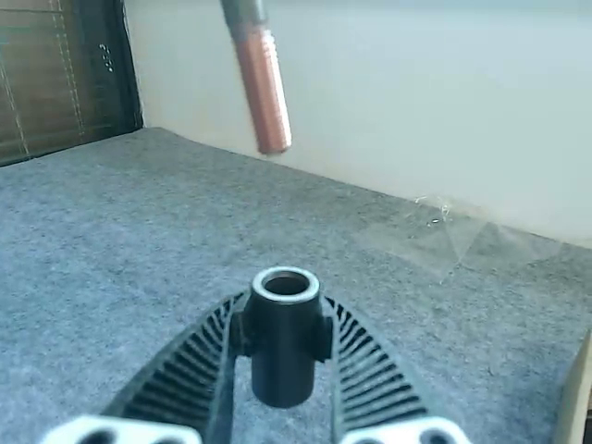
Can you see whether the surface at (449, 329) or the surface at (260, 376) is farther from the camera?
the surface at (449, 329)
Please tell me the depth of the surface at (364, 337) as seen from the camera. Use cm. No need to be exact.
10 centimeters
Work out how far the surface at (473, 314) is from the camera's viewpoint. Use cm. No need to be exact.
33 centimeters
Between the surface at (260, 376) and the surface at (462, 230), how far is it in cm? No need to be exact.
36 centimeters
How far is the surface at (240, 105) beyond the surface at (462, 230) as seen from the camera in cm? No need to be exact.
18 centimeters
